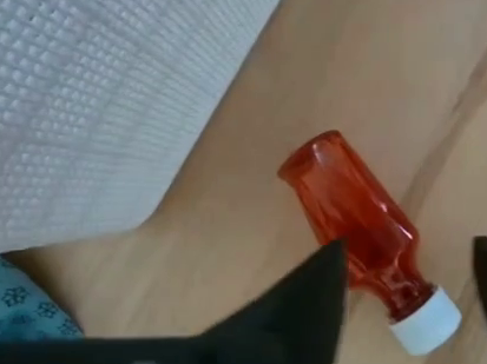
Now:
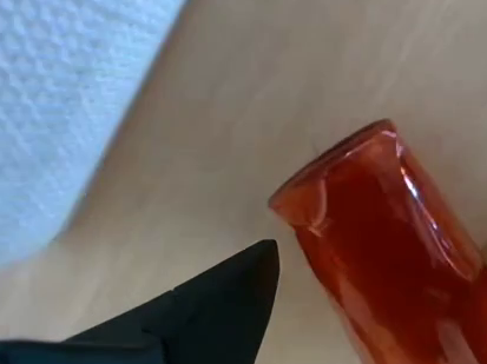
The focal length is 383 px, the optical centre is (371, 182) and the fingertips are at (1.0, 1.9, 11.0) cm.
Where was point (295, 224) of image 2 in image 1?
[292, 184]
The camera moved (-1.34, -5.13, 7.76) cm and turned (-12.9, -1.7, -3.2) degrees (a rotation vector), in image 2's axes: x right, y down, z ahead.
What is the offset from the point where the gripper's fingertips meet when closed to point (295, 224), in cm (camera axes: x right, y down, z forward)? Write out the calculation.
Same point in image 1: (292, 184)
Lens distortion: small
Without the rotation = (292, 184) rotated by (12.9, 1.7, 3.2) degrees = (304, 92)
Disparity in y = 92 − 224 = -132 px
Pixels from centre = 92 − 182 = -90 px
Depth = (focal length × move down − pixels from centre × move ahead) ÷ disparity = (383 × (-5.13) − (-90) × 7.76) ÷ (-132) = (-1964.79 − (-698.4)) ÷ (-132) = -1266.39 ÷ (-132) = 9.6 cm
Right of the camera = (x − centre x) × depth ÷ focal length = (295 − 371) × 9.6 ÷ 383 = -1.9 cm
Down from the camera = (y − centre y) × depth ÷ focal length = (224 − 182) × 9.6 ÷ 383 = 1.1 cm
Offset = (right, down, depth) − fingertips = (-1.9, 1.1, 9.6) − (1.0, 1.9, 11.0) = (-2.9, -0.8, -1.4) cm
Between the fingers? maybe
